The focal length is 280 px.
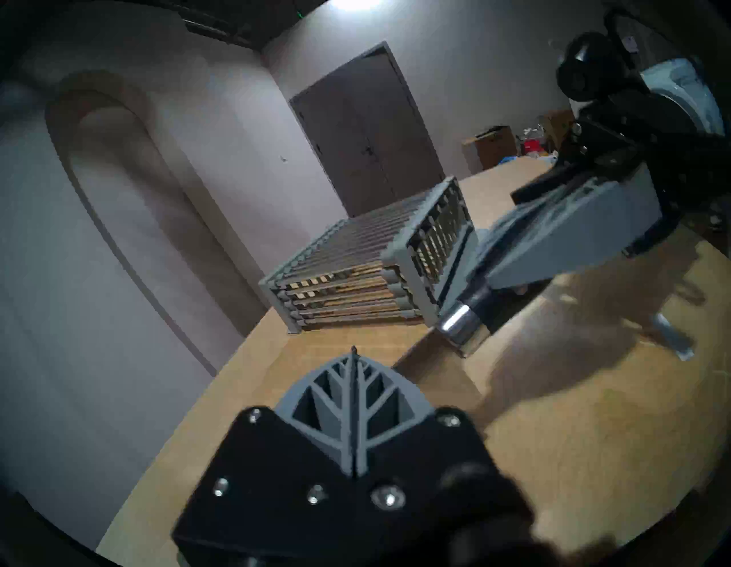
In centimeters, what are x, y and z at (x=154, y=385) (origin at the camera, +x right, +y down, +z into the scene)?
(-88.6, 44.8, 108.5)

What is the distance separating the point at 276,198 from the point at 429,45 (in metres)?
2.822

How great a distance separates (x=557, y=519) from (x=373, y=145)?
4.210m

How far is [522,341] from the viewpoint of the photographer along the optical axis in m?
0.201

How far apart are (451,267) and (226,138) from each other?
2.378m

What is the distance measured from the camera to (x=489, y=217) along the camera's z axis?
1.402 ft

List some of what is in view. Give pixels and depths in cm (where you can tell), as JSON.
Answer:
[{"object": "knife", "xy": [460, 323], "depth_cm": 11.2}, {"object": "grey slatted rack", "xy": [368, 274]}]

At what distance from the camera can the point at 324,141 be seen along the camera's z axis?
3.916 meters

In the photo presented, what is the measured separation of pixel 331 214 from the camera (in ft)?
12.688

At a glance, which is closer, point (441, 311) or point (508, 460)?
point (508, 460)

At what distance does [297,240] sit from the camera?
2.502 meters

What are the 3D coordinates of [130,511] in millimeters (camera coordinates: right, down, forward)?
(-236, 238, 208)

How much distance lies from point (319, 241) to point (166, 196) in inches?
69.03

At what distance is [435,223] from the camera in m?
0.296

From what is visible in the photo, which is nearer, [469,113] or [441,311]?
[441,311]

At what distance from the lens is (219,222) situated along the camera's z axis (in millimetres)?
1837

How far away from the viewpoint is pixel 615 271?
20.8 centimetres

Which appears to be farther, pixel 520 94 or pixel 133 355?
pixel 520 94
